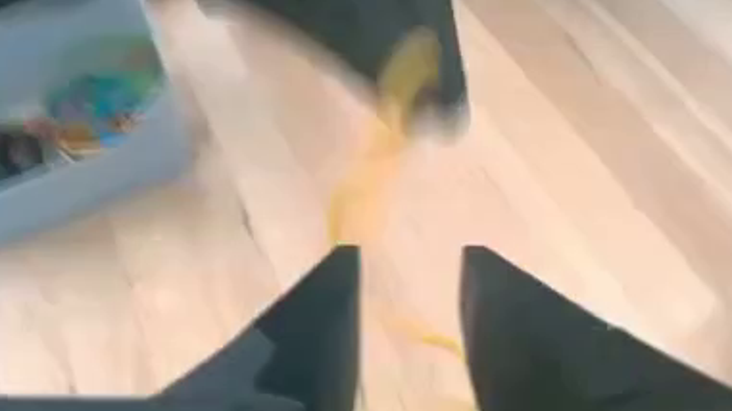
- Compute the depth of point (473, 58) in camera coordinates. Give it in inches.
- 19.8 in
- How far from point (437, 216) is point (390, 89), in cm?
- 28.5 cm
